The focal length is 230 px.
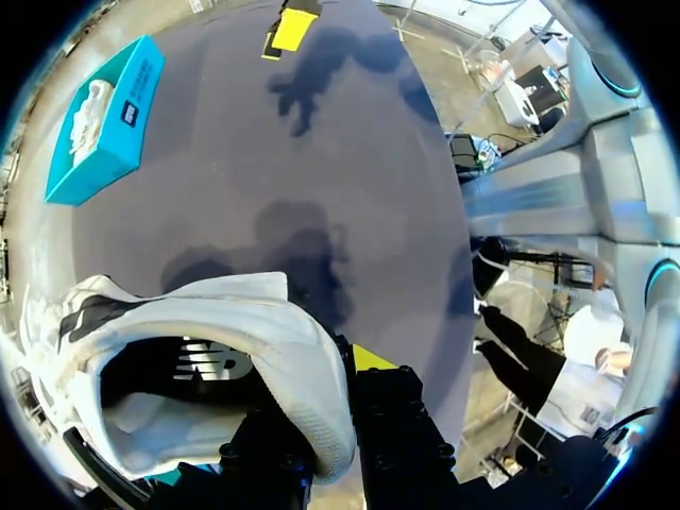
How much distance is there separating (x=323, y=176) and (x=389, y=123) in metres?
0.175

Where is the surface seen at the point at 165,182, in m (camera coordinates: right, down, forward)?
(-0.331, -0.149, 0.317)

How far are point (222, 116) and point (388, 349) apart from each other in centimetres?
54.9

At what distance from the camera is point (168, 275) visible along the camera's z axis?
328mm

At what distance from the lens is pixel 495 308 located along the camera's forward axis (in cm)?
115.6

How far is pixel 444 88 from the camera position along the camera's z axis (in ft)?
3.928

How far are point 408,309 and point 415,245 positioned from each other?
0.117 m

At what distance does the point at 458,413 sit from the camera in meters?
0.440

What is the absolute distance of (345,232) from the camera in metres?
0.369

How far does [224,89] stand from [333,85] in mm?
226

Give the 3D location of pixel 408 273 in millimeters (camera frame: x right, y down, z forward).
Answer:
(126, 24, 389)

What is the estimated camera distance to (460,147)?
86.8 centimetres

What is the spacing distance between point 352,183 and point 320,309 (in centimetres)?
22.0

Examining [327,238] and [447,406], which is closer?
[327,238]

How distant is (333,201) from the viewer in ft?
1.193

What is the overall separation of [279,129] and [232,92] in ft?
0.502

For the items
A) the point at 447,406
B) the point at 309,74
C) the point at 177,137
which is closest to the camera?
the point at 177,137

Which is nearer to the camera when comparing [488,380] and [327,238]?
[327,238]

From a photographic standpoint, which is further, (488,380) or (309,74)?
(488,380)

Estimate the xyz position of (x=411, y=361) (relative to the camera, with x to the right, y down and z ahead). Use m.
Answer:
(0.147, 0.203, 0.402)

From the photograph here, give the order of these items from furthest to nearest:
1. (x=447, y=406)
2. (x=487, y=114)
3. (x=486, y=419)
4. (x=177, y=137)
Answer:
(x=486, y=419) > (x=487, y=114) > (x=447, y=406) > (x=177, y=137)

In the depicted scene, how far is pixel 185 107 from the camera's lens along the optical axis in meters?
0.309

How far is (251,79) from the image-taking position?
32.5 centimetres
